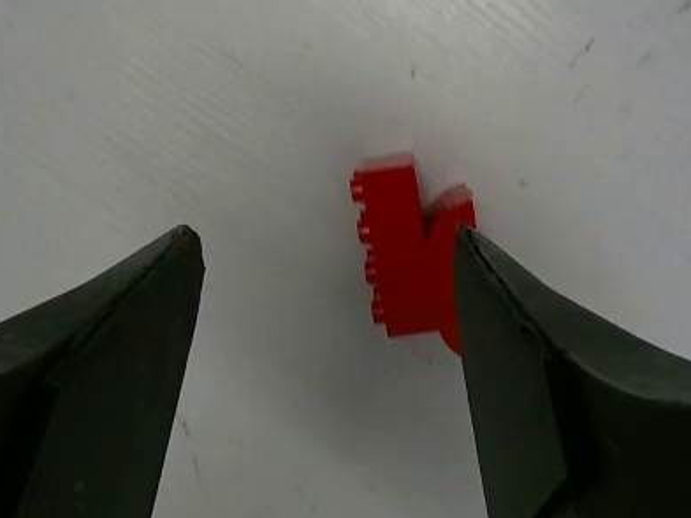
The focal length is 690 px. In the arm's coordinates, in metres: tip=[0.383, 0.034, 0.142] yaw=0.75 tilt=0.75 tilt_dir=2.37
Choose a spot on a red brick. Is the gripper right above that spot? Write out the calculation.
Red brick: pixel (405, 251)
Spot straight below the gripper: (354, 169)
Gap right in the image: about 0.019 m
Gap up in the image: about -0.029 m
Image right, in the arm's axes = (cos(yaw), sin(yaw)) = (cos(0.75), sin(0.75)) = (0.732, 0.682)
Image up, in the arm's axes = (-sin(yaw), cos(yaw)) = (-0.682, 0.732)
Move = gap right * image right + gap up * image up = 0.019 * (0.732, 0.682) + (-0.029) * (-0.682, 0.732) = (0.034, -0.008) m
Target = tip + move = (0.383, 0.034) + (0.034, -0.008) = (0.417, 0.026) m
Length of the move = sqrt(0.034^2 + (-0.008)^2) = 0.035 m
Lined up (within 0.02 m)? 0.035 >= 0.02, so no
